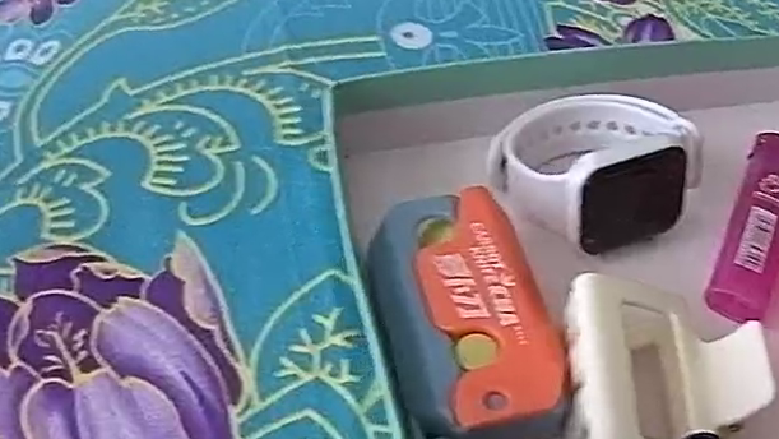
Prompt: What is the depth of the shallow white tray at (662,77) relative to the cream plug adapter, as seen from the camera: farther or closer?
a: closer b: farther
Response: b

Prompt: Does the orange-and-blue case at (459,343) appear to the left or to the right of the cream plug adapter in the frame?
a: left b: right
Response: a

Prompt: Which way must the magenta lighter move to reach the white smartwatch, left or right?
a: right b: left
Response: b

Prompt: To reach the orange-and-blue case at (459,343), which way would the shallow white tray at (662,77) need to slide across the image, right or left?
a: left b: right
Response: a

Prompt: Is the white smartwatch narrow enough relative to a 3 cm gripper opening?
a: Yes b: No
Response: b

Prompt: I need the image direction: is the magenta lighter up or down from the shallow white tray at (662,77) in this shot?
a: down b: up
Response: a

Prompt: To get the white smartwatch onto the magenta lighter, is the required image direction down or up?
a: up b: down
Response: b

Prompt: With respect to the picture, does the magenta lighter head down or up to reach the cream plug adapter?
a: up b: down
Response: b

